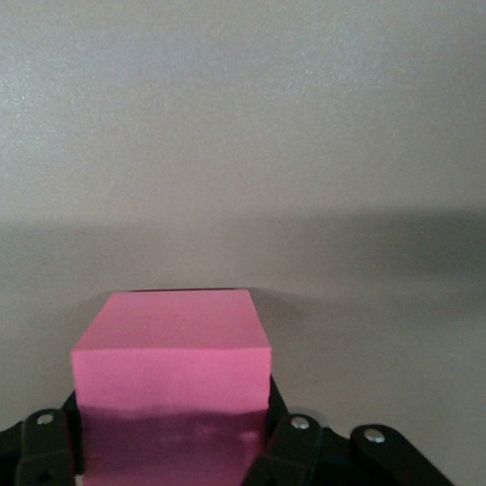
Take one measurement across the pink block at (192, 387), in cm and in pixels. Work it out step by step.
Real size ≈ 5.8 cm
Edges: (75, 387), (268, 387)
Apparent size = 268 − 75 = 193 px
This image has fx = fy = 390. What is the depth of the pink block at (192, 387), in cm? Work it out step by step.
Distance = focal length × real size ÷ apparent size = 390 × 5.8 ÷ 193 = 11.7 cm
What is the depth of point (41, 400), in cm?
19.1
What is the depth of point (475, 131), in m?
0.166
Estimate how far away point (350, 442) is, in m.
0.105
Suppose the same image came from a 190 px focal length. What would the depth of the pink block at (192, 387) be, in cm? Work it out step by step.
Distance = focal length × real size ÷ apparent size = 190 × 5.8 ÷ 193 = 5.7 cm
